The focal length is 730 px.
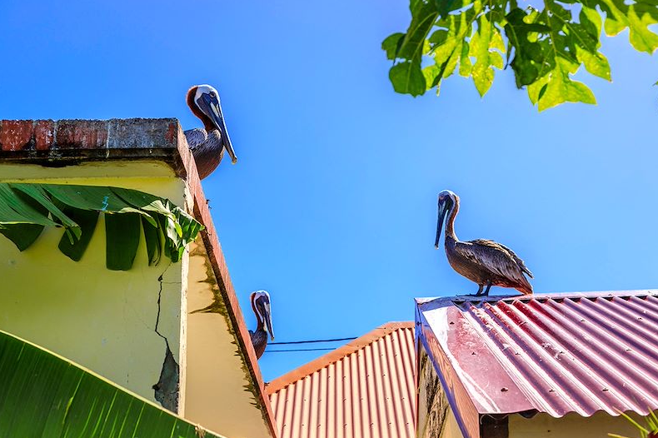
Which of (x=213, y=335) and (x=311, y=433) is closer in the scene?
(x=213, y=335)

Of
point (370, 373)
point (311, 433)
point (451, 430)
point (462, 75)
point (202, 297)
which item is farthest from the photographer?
point (370, 373)

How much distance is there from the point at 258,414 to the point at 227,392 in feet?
1.37

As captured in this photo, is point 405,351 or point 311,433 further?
point 405,351

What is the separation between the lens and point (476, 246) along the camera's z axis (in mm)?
8565

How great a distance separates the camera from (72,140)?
3.18 m

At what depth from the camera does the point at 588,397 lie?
13.2 feet

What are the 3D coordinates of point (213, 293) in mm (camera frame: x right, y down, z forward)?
(-642, 415, 4058)

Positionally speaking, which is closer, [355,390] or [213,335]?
[213,335]

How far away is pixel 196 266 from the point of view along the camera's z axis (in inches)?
149

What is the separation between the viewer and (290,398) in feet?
30.0

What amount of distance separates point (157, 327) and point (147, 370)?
0.60 feet

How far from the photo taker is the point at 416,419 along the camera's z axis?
7084 millimetres

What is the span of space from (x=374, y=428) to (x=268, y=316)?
538 cm

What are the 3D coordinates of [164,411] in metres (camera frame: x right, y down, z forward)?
(-0.47, 0.55, 2.08)

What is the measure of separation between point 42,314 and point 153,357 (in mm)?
528

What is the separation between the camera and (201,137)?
23.7ft

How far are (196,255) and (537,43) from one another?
7.44ft

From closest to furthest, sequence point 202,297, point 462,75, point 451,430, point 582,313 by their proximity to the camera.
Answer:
point 462,75
point 202,297
point 451,430
point 582,313

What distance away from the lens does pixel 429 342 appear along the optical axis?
5775 millimetres

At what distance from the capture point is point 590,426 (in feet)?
13.6

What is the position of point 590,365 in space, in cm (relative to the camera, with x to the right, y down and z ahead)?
(167, 93, 466)

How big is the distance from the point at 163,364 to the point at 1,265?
2.80 ft
